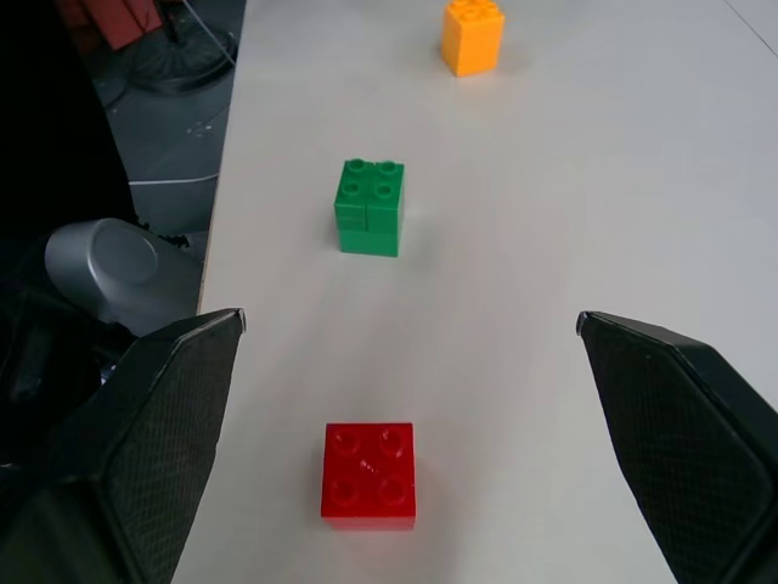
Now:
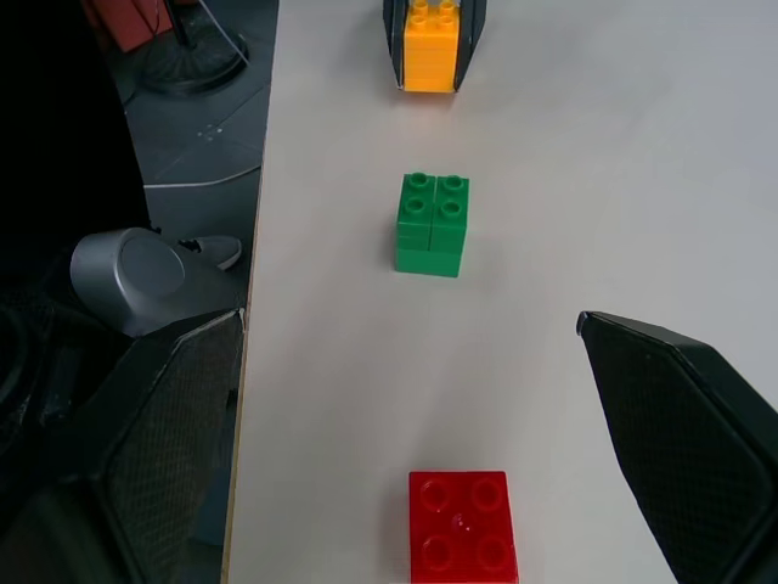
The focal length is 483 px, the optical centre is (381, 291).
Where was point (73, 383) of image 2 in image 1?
[45, 363]
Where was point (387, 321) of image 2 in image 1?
[327, 297]
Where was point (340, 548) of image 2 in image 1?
[270, 496]
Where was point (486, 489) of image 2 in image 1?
[392, 437]
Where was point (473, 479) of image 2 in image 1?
[381, 429]
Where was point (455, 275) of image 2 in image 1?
[395, 255]
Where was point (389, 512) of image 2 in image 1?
[316, 465]
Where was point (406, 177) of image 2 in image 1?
[346, 163]
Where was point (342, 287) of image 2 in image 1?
[288, 267]
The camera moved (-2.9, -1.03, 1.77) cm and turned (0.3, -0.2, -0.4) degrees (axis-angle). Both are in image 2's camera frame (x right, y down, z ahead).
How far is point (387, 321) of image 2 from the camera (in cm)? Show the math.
Same point in image 1: (327, 297)
Lens distortion: small
Without the rotation = (327, 297) rotated by (-0.3, 0.2, 0.4) degrees = (329, 299)
Shift in x = 329 - 387 = -58 px
Pixels from centre = 329 - 381 = -52 px
Depth = (focal length * move right - pixels from centre * move ahead) / shift = (483 * (-2.9) - (-52) * 1.77) / (-58) = (-1400.7 - (-92.04)) / (-58) = -1308.66 / (-58) = 22.6 cm
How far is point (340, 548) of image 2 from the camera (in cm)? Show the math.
Same point in image 1: (270, 496)
Lens distortion: small
Without the rotation = (270, 496) rotated by (-0.3, 0.2, 0.4) degrees = (270, 498)
Shift in x = 270 - 340 = -70 px
Pixels from centre = 270 - 381 = -111 px
Depth = (focal length * move right - pixels from centre * move ahead) / shift = (483 * (-2.9) - (-111) * 1.77) / (-70) = (-1400.7 - (-196.47)) / (-70) = -1204.23 / (-70) = 17.2 cm
